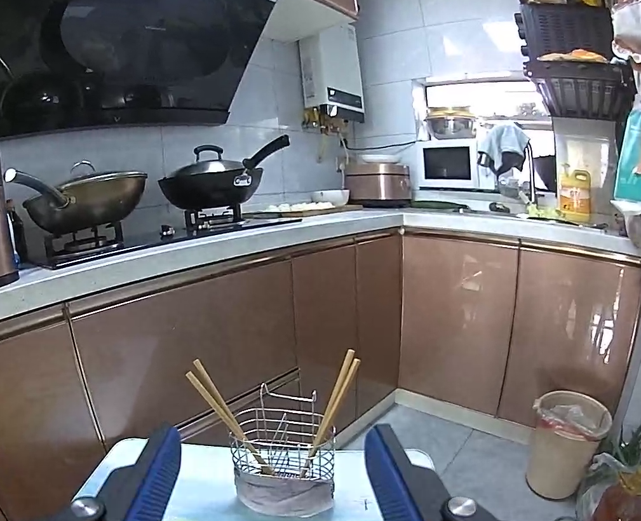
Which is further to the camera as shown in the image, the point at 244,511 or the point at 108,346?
the point at 108,346

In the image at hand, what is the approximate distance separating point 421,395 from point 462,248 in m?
0.63

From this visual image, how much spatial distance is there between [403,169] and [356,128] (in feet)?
1.47

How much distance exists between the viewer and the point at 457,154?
175.4 cm

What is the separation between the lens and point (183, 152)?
1.34 m

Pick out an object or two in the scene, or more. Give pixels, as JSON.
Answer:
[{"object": "table", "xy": [126, 457]}]

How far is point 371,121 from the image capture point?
6.637 ft

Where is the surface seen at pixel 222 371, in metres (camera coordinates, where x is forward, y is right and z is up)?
(0.842, -0.222, -0.250)

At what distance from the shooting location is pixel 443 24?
1669 mm

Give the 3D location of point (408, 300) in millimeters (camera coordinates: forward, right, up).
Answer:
(1478, 340, -148)

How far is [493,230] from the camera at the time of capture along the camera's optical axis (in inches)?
48.05

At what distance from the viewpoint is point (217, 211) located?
46.94 inches

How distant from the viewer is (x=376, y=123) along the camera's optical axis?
6.588 feet

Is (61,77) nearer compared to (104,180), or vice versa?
(104,180)

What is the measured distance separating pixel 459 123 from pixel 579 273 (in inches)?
39.80

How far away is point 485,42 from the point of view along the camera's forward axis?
158.0 cm

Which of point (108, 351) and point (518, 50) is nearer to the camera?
point (108, 351)

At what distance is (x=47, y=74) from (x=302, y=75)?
1214 mm
